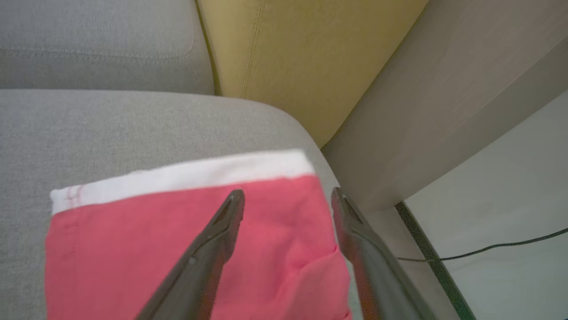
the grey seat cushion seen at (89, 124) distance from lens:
204 millimeters
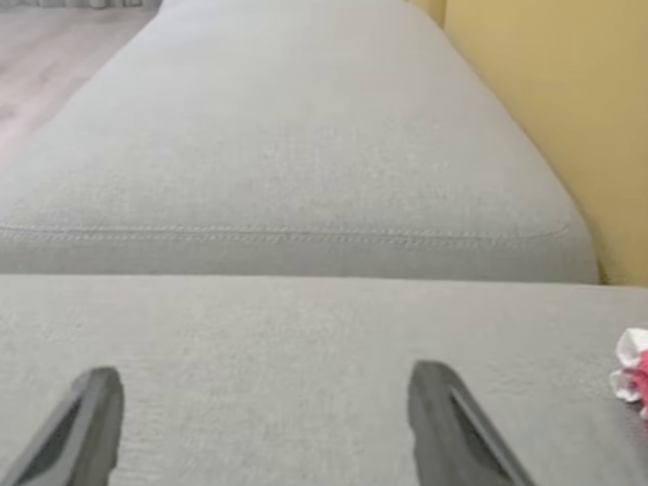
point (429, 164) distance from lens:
662 millimeters
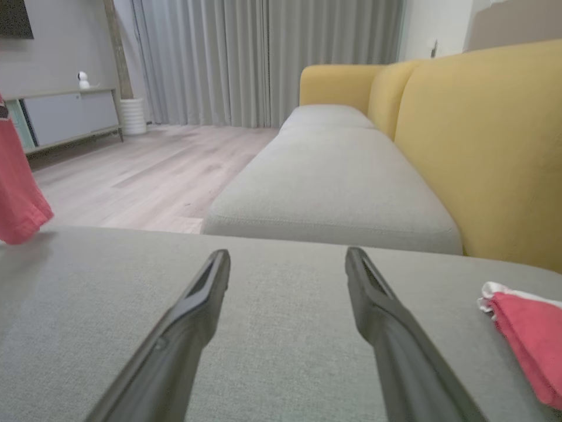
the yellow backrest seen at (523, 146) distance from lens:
487 millimeters
